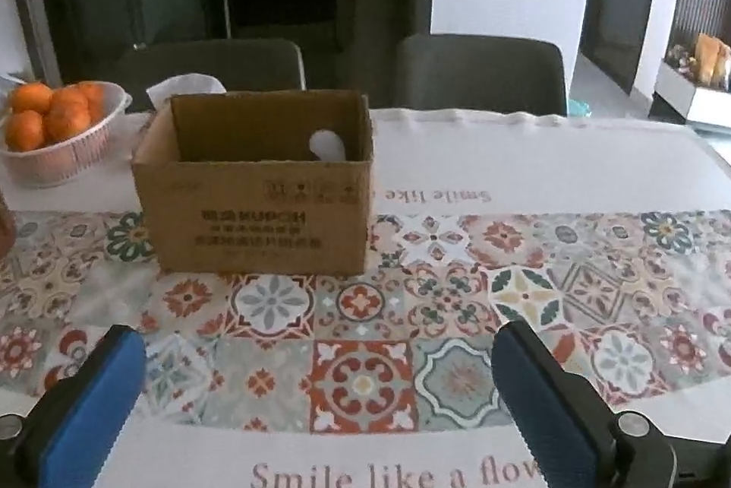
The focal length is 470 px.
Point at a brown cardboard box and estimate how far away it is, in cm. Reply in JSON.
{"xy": [235, 193], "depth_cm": 44.2}
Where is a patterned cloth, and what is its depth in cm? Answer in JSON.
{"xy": [653, 303], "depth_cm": 44.0}
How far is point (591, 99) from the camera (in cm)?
257.6
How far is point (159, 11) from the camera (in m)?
1.629
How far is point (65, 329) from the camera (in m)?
0.446
